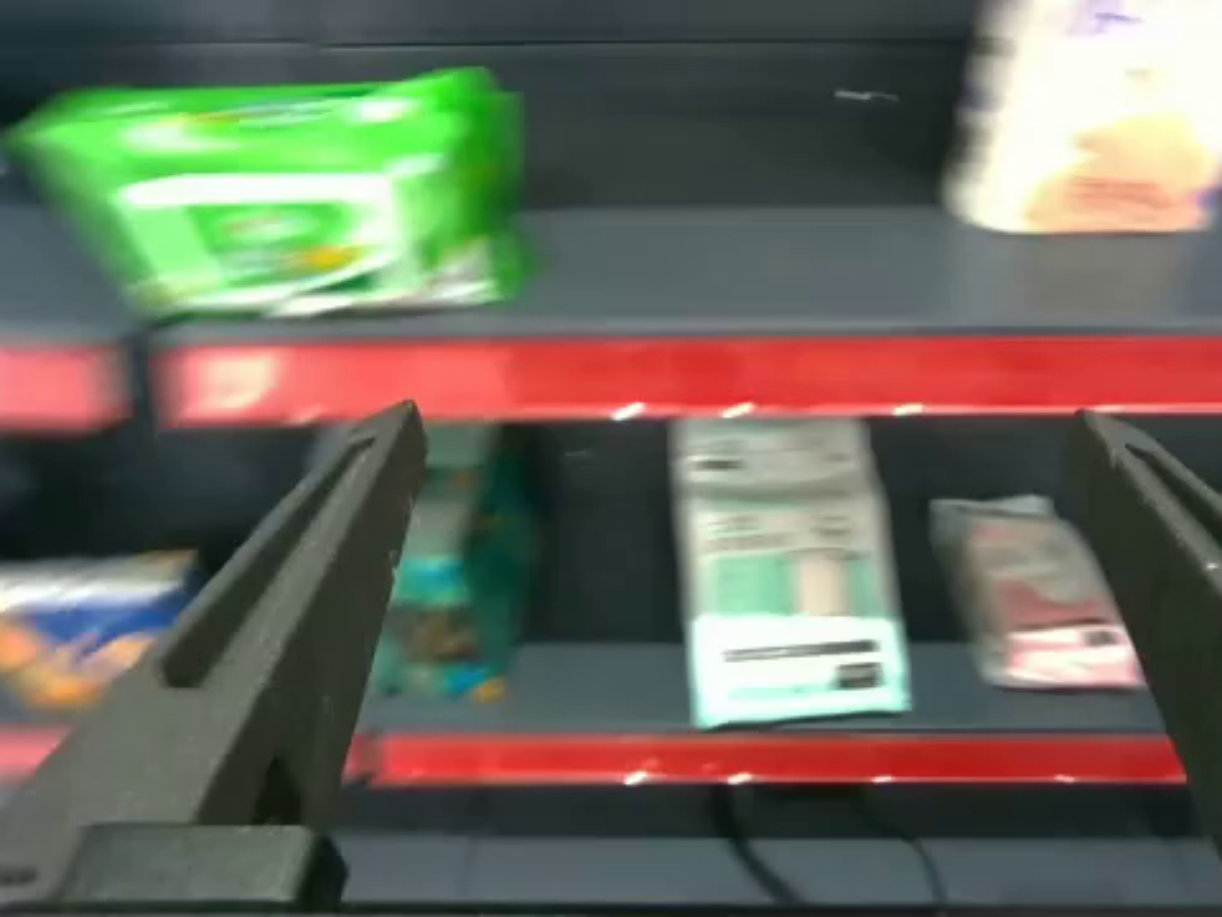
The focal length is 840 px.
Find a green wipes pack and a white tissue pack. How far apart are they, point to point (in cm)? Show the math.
Green wipes pack: pixel (268, 189), depth ~ 39.3 cm
White tissue pack: pixel (1123, 115), depth ~ 44.8 cm
Gap in the image plane ~ 43.8 cm
Depth gap = 44.8 - 39.3 = 5.5 cm
Total distance = sqrt(gap in the image plane**2 + depth gap**2) = sqrt(43.8**2 + 5.5**2) = 44.1 cm
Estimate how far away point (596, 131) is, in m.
0.646
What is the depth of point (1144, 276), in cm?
45.1
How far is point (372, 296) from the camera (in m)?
0.435
